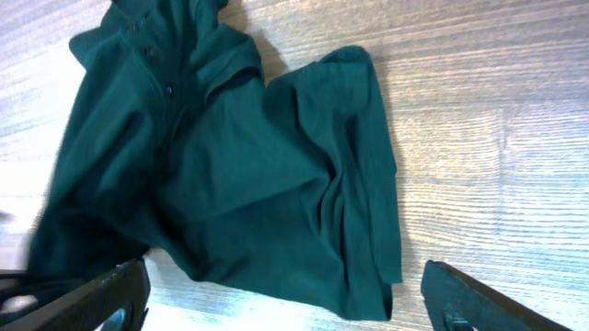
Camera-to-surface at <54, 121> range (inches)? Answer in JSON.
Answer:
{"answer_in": 15.3}
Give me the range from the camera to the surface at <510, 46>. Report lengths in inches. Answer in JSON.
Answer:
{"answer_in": 8.3}
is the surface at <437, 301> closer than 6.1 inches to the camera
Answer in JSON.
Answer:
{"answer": true}
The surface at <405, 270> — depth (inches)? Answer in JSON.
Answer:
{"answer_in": 9.5}
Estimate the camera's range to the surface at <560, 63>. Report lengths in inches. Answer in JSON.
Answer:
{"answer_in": 8.0}
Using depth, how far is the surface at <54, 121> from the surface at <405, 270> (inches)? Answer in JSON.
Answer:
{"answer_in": 17.8}
